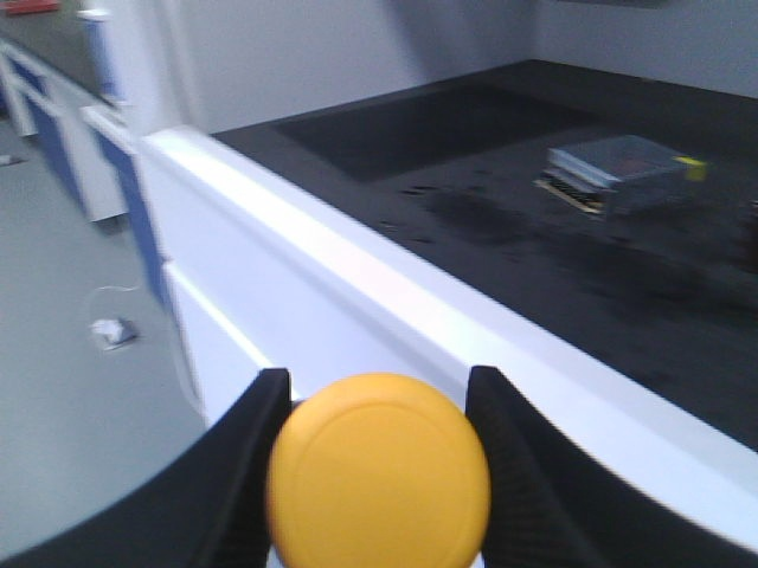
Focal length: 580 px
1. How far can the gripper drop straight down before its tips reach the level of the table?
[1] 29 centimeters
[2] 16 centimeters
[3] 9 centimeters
[2]
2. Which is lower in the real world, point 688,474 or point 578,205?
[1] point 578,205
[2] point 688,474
[1]
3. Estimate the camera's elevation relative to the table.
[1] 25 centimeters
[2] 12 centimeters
[1]
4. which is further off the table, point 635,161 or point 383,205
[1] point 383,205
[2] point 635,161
[2]
